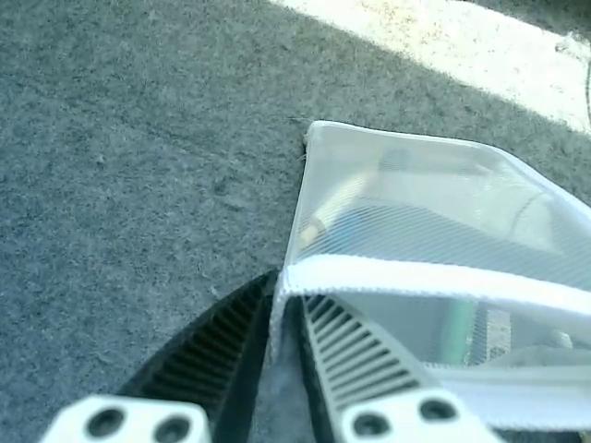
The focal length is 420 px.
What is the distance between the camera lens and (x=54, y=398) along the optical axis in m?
0.26

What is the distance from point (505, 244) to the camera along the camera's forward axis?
0.884ft

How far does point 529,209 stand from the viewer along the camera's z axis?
0.28 metres

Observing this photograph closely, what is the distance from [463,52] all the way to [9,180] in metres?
0.33

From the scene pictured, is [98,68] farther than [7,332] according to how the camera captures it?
Yes

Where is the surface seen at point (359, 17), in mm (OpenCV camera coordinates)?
(46, -148, 305)

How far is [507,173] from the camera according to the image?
28.5 cm

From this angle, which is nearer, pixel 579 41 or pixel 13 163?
pixel 13 163

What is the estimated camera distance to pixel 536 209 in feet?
0.91

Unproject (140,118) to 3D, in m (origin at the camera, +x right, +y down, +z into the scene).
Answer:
(-0.107, -0.071, 0.287)

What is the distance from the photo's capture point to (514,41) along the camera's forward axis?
0.31m

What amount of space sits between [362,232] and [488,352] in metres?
0.10

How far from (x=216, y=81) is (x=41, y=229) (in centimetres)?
15.3

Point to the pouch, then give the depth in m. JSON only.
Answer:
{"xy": [416, 232], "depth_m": 0.269}

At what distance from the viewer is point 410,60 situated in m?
0.30

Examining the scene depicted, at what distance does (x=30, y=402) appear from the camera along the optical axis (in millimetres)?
258

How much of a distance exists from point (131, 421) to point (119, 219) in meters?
0.23
